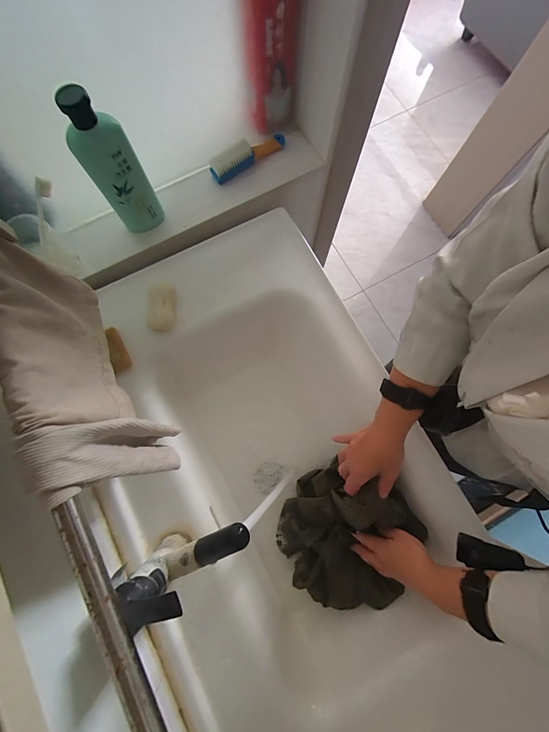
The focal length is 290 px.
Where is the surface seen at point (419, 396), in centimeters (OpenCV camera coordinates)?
(18.7, 4.0, 37.6)

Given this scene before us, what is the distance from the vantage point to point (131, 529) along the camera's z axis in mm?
437

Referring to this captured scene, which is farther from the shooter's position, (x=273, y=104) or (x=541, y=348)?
(x=273, y=104)

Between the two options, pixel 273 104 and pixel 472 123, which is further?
pixel 472 123

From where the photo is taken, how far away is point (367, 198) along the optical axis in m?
1.49

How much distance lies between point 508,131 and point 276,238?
116.7 centimetres

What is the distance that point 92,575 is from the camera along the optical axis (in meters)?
0.21

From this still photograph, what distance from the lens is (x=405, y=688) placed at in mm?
420

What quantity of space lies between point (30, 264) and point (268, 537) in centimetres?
54.6

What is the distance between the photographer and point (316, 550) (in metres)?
0.54

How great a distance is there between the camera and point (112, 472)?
0.854 ft

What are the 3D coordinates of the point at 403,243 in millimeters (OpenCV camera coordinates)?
(661, -626, 1495)

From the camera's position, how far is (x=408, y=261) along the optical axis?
147.5 cm

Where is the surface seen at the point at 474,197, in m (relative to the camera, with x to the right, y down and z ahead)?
(0.874, -0.735, 1.274)

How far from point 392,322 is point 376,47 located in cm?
107.7

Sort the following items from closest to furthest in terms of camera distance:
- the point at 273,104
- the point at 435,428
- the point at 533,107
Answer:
the point at 435,428
the point at 273,104
the point at 533,107

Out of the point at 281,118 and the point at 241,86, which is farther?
the point at 281,118

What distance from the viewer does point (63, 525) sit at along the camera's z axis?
21.4cm

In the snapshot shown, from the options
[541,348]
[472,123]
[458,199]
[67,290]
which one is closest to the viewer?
[541,348]

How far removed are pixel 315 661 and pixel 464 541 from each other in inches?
11.51

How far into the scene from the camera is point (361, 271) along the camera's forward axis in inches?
57.05

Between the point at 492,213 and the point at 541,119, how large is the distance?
1.27 metres

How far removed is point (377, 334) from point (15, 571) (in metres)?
1.35
